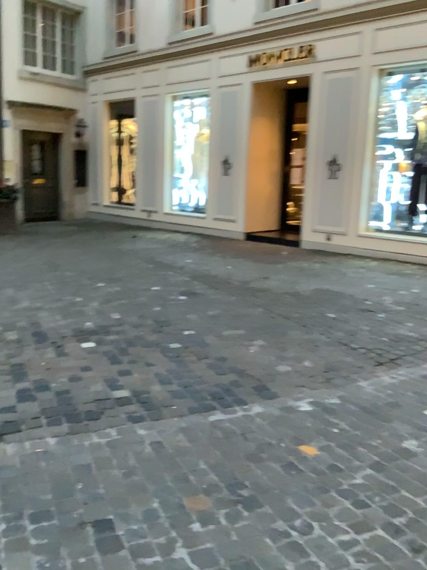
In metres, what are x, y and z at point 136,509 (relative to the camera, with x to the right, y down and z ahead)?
(-0.30, 0.87, 2.16)

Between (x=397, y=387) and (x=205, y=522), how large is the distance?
1.83 m

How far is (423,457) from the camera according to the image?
260 centimetres

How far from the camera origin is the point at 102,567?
1.85m

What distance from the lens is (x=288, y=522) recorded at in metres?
2.10

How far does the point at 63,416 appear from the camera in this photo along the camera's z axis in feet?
9.72

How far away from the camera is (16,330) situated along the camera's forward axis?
14.2 feet

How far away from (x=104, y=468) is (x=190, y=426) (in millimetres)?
566

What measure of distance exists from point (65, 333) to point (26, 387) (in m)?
1.04

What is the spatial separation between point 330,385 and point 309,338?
92cm

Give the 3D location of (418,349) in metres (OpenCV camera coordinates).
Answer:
(1.55, 0.48, 4.23)

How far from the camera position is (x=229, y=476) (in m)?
2.42

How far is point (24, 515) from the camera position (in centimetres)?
212

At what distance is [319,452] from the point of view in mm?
2643

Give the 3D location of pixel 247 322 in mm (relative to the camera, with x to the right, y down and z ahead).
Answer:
(287, 322, 4721)

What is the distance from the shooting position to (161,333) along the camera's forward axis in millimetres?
4400

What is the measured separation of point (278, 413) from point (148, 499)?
1055 millimetres
